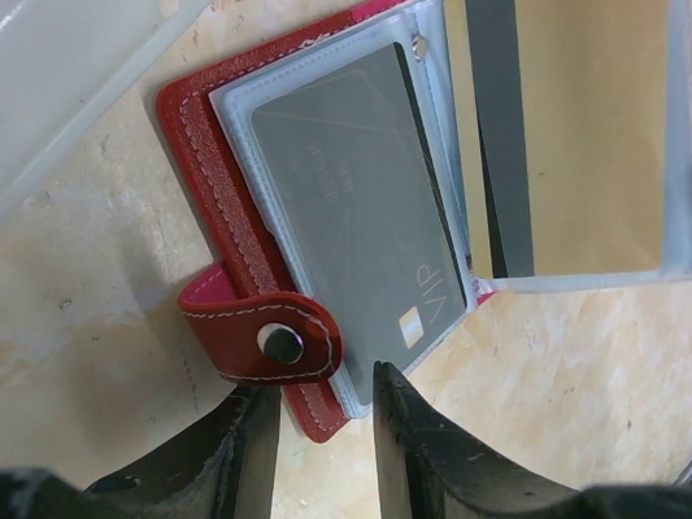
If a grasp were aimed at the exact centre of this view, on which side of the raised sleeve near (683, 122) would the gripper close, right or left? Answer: Left.
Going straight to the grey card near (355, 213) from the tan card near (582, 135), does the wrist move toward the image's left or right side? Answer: Left.
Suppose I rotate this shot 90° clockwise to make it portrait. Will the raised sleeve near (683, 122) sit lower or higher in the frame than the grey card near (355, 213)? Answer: Lower.
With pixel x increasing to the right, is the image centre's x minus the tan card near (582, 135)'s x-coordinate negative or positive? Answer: Negative.
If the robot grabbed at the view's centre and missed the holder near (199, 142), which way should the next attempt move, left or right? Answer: Left.
